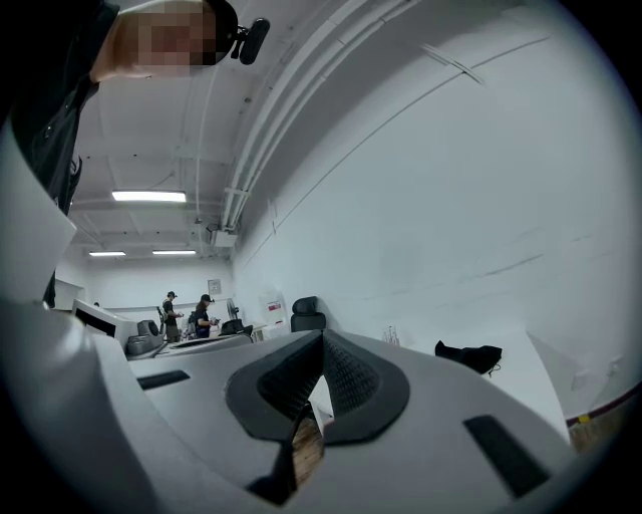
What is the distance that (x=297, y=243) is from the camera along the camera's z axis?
5.498ft

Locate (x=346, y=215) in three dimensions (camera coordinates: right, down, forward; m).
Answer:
(0.184, -0.303, 1.136)

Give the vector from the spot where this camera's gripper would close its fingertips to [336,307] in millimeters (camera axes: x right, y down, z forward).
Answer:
(123, 394, 1122)

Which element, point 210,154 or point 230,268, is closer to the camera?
point 210,154

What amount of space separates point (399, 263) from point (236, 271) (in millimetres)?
4998

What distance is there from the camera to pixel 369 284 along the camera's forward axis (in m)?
0.992

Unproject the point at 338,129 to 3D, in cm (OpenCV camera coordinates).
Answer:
(14.8, -117.2, 116.8)

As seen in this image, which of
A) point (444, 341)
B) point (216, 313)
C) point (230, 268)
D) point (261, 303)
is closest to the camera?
point (444, 341)

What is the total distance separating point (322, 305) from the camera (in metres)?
1.367

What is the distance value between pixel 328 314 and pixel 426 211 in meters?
1.104

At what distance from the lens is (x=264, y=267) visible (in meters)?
2.509

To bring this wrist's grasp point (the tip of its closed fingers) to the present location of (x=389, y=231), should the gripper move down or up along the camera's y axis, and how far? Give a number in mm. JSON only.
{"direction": "up", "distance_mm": 196}

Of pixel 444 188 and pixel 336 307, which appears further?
pixel 336 307

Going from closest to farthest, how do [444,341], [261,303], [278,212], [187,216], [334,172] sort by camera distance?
[444,341]
[334,172]
[261,303]
[278,212]
[187,216]

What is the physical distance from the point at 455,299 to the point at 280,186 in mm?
2263

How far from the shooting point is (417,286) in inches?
29.51

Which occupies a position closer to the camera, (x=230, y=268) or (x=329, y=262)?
(x=329, y=262)

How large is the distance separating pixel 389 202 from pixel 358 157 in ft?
1.543

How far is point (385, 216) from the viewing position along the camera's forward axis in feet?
2.942

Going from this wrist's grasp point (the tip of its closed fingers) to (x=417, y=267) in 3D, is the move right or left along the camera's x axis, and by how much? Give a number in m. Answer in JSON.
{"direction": "right", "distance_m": 0.532}

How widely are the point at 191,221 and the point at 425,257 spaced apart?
189.27 inches

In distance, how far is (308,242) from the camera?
4.987 ft

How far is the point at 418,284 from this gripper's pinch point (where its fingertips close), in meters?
0.843

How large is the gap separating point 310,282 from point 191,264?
5448 mm

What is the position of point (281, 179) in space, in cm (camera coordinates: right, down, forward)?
(-59.4, -108.4, 200.1)

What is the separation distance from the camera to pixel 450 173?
58.4 cm

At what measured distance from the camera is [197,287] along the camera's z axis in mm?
4361
